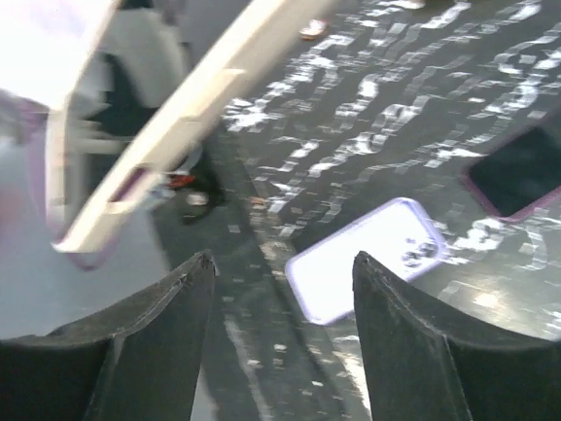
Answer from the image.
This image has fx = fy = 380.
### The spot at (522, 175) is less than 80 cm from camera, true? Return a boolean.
true

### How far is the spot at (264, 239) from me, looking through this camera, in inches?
17.7 in

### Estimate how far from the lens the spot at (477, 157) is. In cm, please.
38.6 cm

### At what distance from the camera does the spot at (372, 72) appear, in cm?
46.7 cm

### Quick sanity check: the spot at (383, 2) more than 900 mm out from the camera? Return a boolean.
false

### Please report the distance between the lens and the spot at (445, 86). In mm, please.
426 mm

